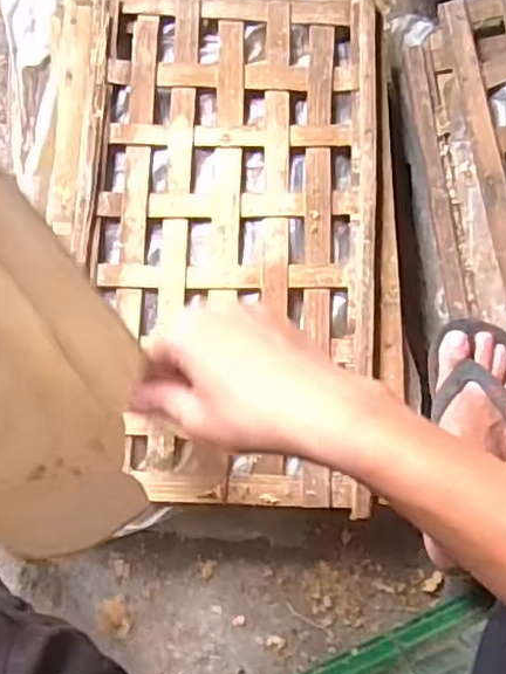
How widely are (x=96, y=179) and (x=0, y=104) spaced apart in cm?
21.7

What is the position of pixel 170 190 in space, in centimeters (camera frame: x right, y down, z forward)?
(-8.3, -14.9, 72.6)

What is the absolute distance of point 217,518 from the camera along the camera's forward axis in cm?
72.4

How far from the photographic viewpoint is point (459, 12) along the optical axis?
73.3 cm

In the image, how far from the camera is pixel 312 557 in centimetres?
76.3

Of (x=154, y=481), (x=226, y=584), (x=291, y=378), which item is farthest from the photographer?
(x=226, y=584)

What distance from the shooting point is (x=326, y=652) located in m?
0.74

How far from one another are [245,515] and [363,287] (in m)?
0.25

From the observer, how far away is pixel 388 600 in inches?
29.64

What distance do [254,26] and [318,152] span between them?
0.496ft

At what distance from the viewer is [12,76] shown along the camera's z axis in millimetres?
805

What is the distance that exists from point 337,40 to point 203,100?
0.15 metres

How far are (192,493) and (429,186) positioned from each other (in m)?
0.39

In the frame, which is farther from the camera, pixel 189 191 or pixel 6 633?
pixel 189 191

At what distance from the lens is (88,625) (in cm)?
77.1

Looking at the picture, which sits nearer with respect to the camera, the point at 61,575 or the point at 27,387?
the point at 27,387

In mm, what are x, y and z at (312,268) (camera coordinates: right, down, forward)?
(58, -68, 714)

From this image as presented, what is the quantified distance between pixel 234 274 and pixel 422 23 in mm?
346

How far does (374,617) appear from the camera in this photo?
2.462 ft

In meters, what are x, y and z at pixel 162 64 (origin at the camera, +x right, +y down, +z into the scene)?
(-0.094, -0.281, 0.734)

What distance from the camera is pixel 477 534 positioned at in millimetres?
295

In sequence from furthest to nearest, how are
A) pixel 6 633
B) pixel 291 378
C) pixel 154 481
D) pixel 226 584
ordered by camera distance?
pixel 226 584
pixel 154 481
pixel 6 633
pixel 291 378

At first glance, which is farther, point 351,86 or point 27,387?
point 351,86
